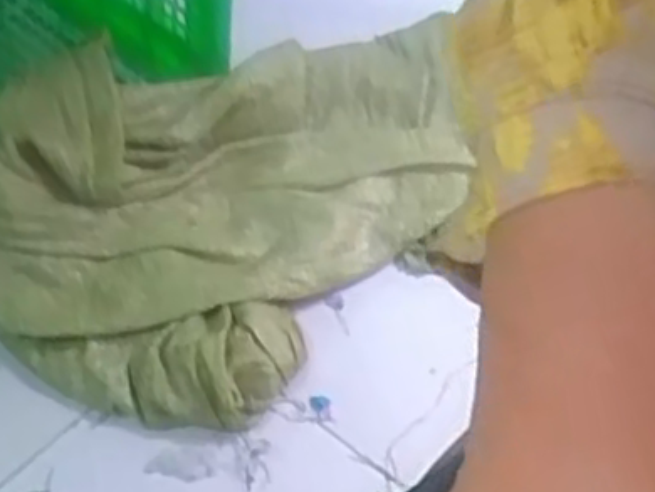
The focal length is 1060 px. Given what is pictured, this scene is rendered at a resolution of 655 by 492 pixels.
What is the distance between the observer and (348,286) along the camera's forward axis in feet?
3.161

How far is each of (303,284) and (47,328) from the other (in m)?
0.224

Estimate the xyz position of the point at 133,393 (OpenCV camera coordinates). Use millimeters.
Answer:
(-160, 122, 858)

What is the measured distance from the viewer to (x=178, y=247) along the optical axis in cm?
93.1

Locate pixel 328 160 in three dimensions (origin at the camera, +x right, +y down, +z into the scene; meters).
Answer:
(0.000, -0.083, 1.037)

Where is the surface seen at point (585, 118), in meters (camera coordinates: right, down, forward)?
(0.058, -0.029, 0.244)

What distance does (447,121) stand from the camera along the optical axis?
3.496 ft

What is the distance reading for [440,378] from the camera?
0.930 metres

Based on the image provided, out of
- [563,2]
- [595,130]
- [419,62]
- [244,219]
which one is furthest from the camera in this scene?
[419,62]

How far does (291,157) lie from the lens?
103.4cm

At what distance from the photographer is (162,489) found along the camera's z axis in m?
0.825

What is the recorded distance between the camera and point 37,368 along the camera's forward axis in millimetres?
878

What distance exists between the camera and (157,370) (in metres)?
0.857

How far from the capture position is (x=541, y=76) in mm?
256

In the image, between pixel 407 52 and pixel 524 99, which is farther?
pixel 407 52

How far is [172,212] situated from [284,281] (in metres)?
0.130

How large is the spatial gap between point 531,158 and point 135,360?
0.666 metres

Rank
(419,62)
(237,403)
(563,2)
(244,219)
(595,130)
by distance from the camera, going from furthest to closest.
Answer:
(419,62)
(244,219)
(237,403)
(563,2)
(595,130)

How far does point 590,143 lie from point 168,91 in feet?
2.658

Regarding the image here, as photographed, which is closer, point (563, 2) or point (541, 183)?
point (541, 183)

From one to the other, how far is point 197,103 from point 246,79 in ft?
0.172

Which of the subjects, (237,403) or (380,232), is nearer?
(237,403)
